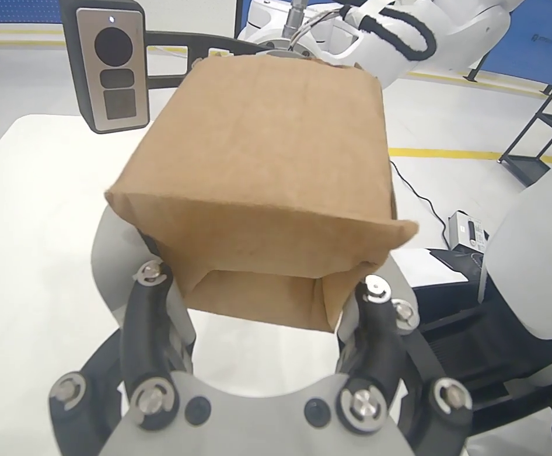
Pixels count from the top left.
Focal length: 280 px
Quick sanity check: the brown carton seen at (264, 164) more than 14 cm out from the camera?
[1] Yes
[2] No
[2]
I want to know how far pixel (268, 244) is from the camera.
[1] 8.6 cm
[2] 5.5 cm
[1]
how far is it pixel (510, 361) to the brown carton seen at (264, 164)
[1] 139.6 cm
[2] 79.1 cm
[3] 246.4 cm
[2]
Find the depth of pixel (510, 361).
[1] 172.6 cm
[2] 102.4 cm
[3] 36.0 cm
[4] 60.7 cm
[4]
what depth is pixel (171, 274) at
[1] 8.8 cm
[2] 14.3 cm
[1]
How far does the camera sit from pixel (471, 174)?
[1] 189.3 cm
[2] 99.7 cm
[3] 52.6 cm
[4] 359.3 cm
[1]
